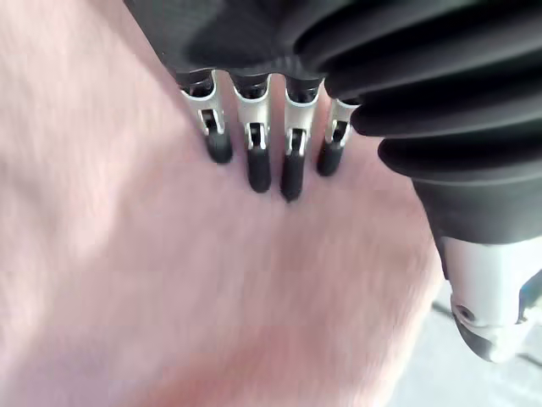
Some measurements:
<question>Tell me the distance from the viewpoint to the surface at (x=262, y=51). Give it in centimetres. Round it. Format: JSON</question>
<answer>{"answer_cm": 7}</answer>
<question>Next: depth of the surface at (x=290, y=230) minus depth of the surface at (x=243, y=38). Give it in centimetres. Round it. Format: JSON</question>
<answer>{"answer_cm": 8}</answer>
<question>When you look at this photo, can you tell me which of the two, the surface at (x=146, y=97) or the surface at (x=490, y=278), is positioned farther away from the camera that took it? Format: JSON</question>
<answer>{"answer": "surface at (x=146, y=97)"}</answer>
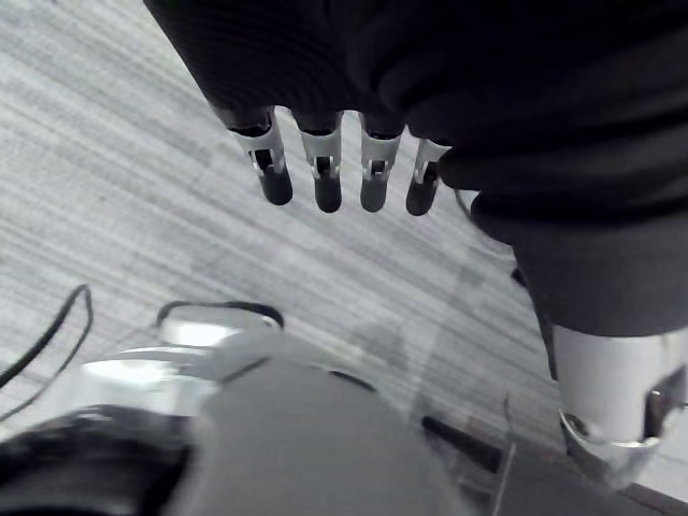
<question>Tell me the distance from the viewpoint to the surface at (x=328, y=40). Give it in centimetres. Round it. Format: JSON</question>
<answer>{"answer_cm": 7}</answer>
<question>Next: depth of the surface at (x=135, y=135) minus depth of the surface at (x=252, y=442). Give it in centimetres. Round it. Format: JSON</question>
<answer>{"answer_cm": 44}</answer>
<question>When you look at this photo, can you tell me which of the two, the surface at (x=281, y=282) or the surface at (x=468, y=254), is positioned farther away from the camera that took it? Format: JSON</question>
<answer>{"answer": "surface at (x=468, y=254)"}</answer>
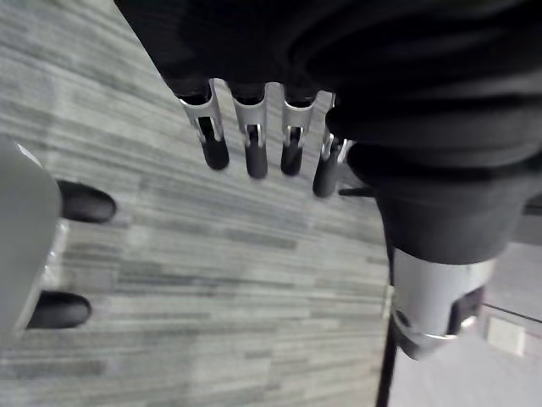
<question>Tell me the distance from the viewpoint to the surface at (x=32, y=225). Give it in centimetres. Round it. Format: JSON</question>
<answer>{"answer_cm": 12}</answer>
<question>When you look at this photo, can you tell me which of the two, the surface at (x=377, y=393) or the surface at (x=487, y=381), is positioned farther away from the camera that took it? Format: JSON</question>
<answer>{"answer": "surface at (x=377, y=393)"}</answer>
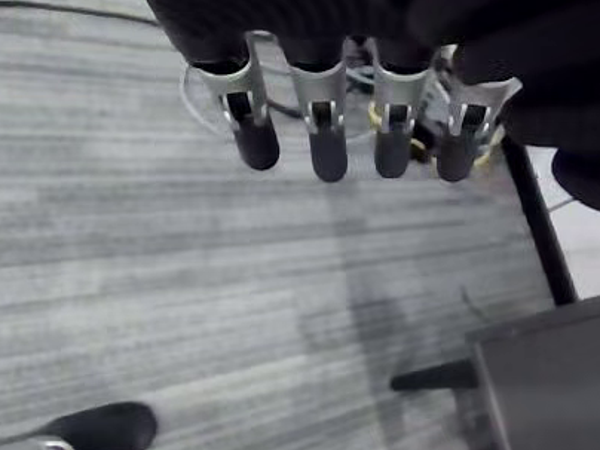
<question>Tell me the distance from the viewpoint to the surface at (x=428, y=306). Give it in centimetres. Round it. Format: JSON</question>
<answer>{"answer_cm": 76}</answer>
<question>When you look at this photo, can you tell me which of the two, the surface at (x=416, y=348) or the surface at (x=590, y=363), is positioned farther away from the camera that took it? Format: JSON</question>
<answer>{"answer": "surface at (x=416, y=348)"}</answer>
